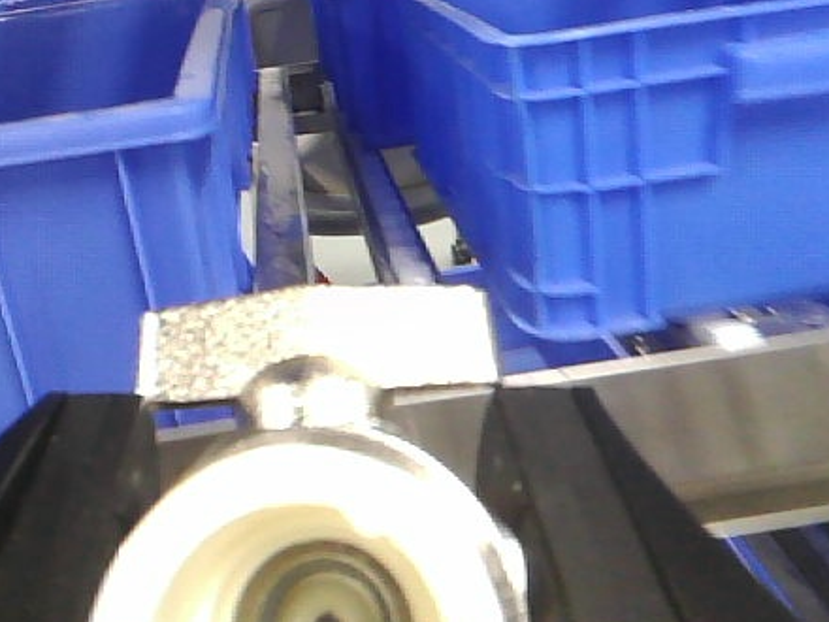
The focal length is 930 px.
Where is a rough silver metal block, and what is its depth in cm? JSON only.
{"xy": [315, 340], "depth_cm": 10.5}
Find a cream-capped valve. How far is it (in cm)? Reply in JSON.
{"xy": [315, 609], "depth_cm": 9.1}
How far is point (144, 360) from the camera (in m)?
0.108
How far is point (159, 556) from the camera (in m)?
0.088
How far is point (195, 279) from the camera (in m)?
0.410
